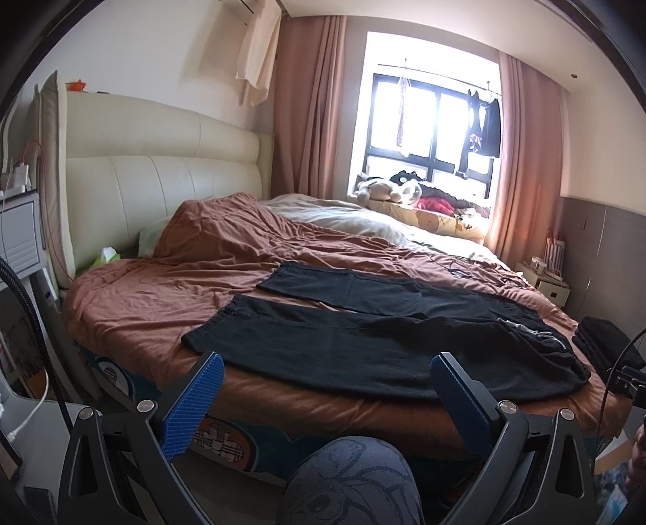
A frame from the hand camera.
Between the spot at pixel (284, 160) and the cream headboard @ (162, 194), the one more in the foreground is the cream headboard @ (162, 194).
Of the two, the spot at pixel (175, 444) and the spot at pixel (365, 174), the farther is the spot at pixel (365, 174).
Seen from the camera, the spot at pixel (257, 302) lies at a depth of 557 mm.
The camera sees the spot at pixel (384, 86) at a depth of 1892 mm.
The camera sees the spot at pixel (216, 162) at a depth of 1252 mm.
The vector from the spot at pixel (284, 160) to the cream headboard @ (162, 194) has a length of 1178 mm.
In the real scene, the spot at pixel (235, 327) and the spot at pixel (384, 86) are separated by 2627 mm, point to point.
